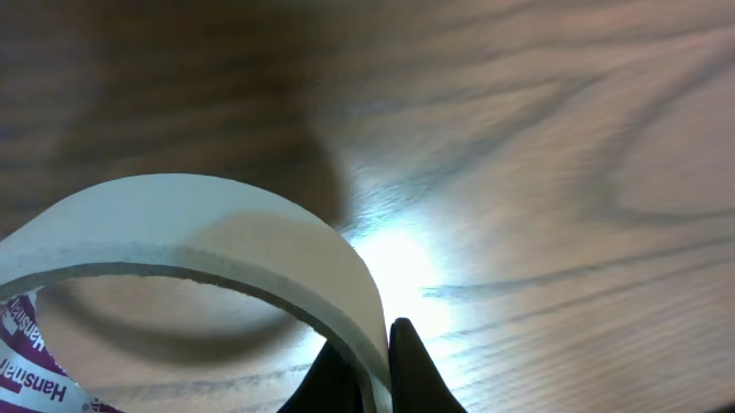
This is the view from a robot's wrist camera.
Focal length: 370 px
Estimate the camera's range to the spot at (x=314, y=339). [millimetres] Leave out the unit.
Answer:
134
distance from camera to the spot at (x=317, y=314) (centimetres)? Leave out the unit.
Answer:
6.4
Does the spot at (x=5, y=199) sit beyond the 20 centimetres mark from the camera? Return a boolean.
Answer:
False
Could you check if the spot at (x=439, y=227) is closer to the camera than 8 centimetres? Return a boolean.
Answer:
False
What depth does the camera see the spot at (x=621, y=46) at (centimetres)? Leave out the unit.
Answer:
11.9
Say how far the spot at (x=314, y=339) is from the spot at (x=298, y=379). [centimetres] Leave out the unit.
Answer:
1.9
